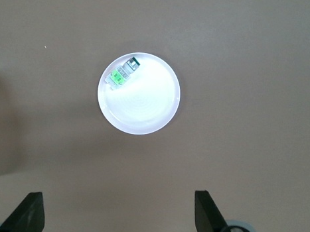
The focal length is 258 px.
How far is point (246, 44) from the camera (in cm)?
56.5
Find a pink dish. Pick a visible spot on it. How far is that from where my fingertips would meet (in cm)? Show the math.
Where the fingertips would meet: pixel (119, 196), depth ≈ 16.4 cm
Pink dish: pixel (148, 112), depth ≈ 59.0 cm
Ahead = object depth − fingertip depth = 59.0 − 16.4 = 42.6 cm
Right of the fingertips ≈ 3.8 cm
Down from the fingertips ≈ -3.9 cm
Distance = √(ahead² + right² + down²) = √(42.6² + 3.8² + (-3.9)²) = 42.9 cm
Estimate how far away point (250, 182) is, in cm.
60.5
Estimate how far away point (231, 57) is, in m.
0.570
